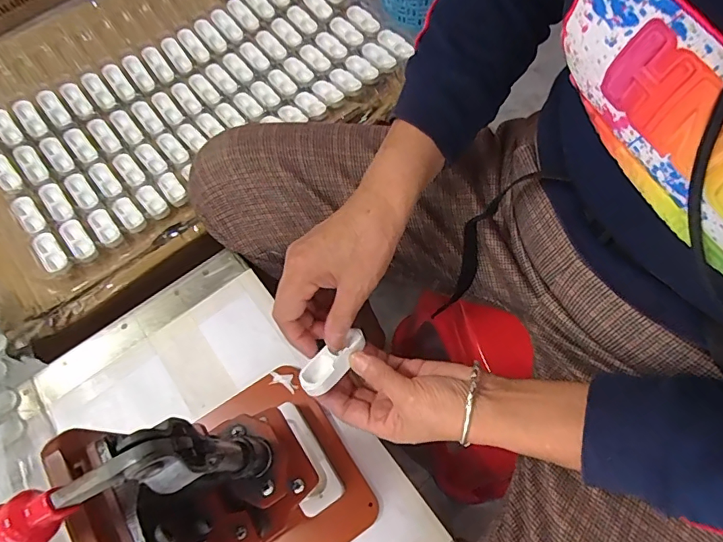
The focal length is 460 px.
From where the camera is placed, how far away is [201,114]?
697 millimetres

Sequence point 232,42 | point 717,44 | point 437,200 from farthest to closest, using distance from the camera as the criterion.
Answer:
point 232,42, point 437,200, point 717,44

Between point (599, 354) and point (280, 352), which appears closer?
point (599, 354)

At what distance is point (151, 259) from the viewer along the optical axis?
1.865 feet

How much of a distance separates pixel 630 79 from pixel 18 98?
78.2 centimetres

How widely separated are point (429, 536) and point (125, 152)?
610 millimetres

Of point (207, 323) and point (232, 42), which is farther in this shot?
point (232, 42)

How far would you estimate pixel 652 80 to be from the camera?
0.20 meters

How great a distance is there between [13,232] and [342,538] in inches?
20.58

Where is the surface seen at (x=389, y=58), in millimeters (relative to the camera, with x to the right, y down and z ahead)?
(41, -306, 667)

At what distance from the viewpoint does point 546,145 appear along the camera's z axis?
14.49 inches

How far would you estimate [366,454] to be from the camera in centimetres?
42.1

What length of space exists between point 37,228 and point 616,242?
63.9 cm

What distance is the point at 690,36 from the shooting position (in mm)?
184

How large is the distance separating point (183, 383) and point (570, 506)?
0.35m

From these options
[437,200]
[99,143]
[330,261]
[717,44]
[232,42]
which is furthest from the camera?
[232,42]

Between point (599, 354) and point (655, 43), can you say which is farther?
point (599, 354)

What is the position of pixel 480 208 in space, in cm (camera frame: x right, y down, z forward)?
(10.9, -5.7, 41.7)

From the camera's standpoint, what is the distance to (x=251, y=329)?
0.47 metres

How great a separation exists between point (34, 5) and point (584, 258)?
74.42 inches

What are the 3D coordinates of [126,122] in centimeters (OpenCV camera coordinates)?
(-33.6, -21.3, 69.0)

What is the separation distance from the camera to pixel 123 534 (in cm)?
19.3

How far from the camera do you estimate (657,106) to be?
20.4 cm
